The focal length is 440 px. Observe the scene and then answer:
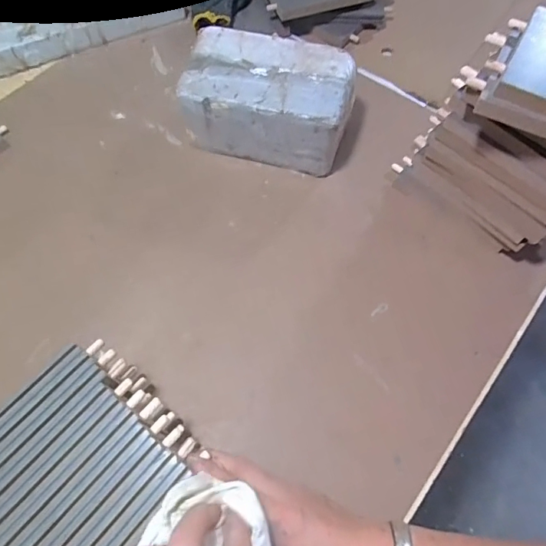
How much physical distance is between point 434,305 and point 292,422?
20.4cm

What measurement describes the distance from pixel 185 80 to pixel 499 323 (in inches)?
18.10

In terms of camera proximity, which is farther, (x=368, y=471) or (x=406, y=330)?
(x=406, y=330)

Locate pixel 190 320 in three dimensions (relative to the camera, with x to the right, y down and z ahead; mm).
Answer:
(-94, 54, 502)

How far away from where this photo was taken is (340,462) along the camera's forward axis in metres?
0.438

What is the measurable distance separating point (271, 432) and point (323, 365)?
0.087 metres

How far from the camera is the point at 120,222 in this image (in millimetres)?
558

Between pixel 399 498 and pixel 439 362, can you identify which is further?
pixel 439 362

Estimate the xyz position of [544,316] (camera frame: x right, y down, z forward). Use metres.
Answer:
(0.893, 0.143, 1.451)

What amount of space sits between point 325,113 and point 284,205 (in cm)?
12.4

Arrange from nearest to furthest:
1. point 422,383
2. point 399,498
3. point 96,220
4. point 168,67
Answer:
point 399,498, point 422,383, point 96,220, point 168,67

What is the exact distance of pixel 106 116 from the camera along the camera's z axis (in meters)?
0.635

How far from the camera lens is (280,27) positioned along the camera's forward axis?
70.8 cm

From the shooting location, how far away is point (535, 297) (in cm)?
51.7

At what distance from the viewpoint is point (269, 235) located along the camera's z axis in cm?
54.8

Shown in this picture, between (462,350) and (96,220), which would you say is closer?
(462,350)

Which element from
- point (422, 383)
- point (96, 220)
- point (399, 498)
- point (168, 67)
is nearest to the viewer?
point (399, 498)

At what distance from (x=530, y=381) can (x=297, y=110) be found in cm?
125.9

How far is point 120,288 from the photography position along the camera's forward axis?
0.523 metres

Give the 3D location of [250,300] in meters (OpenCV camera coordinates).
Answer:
(-0.026, 0.032, 0.508)

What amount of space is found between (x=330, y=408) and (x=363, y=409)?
35 millimetres

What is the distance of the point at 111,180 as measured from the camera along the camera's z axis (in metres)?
0.583

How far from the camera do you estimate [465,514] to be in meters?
1.179
